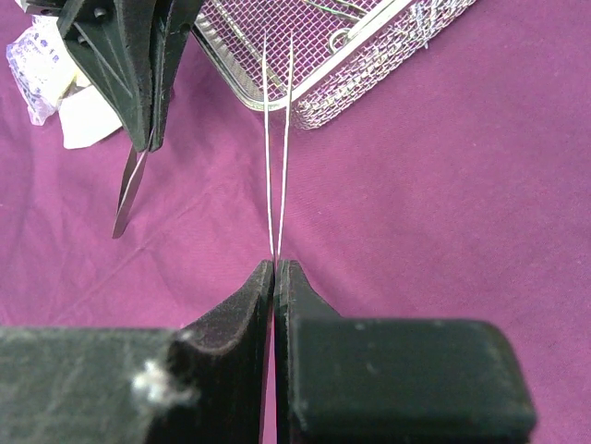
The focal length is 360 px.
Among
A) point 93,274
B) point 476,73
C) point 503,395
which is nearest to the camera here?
point 503,395

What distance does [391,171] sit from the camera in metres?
0.24

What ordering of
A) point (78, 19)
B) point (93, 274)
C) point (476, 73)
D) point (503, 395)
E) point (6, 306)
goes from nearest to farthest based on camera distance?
point (503, 395)
point (78, 19)
point (476, 73)
point (93, 274)
point (6, 306)

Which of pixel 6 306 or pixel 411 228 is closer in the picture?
pixel 411 228

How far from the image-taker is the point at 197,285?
28.5 cm

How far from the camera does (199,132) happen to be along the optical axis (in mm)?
301

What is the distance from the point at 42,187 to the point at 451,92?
14.83 inches

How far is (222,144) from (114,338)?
0.896ft

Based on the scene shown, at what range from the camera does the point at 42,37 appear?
0.33 m

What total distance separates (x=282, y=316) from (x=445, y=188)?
0.18 meters

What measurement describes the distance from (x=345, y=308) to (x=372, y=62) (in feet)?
0.51

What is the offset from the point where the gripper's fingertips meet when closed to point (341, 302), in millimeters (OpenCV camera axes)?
(38, 35, 95)

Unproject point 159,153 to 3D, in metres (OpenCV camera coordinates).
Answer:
(-0.118, -0.063, 0.313)

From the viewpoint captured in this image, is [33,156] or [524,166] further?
[33,156]

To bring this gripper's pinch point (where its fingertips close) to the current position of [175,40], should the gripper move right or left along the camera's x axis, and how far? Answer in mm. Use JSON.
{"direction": "left", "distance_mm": 63}

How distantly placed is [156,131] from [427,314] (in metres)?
0.21

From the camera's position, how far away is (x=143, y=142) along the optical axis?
23.5 centimetres

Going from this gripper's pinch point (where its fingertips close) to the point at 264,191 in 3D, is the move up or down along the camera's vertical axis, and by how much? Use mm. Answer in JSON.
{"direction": "up", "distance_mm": 42}

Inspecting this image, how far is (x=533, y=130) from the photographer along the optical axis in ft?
0.72

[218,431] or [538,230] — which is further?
[538,230]

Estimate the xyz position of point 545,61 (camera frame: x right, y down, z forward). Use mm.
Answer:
(153, -100, 221)

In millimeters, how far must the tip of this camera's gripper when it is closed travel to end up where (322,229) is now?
109

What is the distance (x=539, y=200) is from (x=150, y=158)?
0.29m

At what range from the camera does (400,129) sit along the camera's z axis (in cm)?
24.6

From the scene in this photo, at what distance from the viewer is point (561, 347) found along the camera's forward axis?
0.20m

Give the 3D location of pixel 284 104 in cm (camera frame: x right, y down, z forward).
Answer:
(-0.6, -6.8, 20.4)

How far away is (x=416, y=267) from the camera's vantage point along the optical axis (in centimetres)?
23.1
